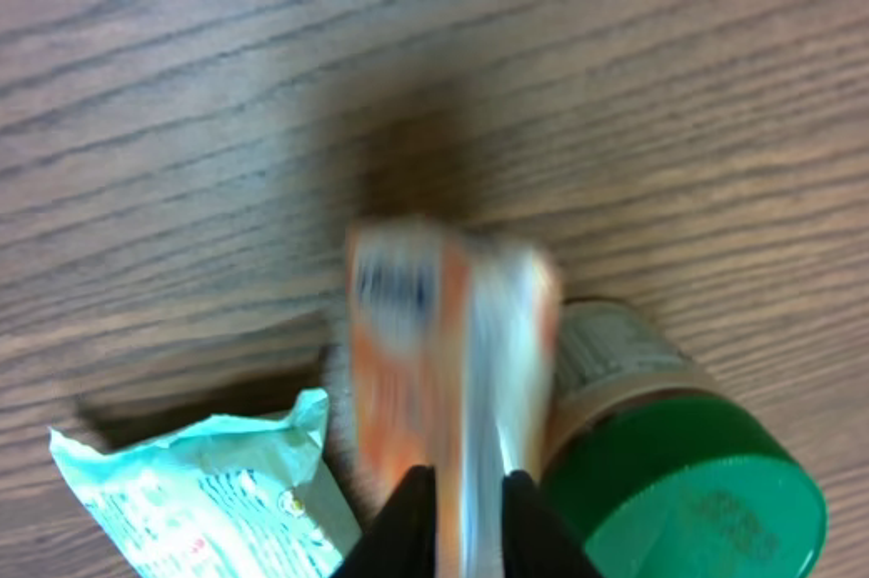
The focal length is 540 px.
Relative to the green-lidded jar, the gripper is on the left.
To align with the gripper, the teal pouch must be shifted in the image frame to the right.
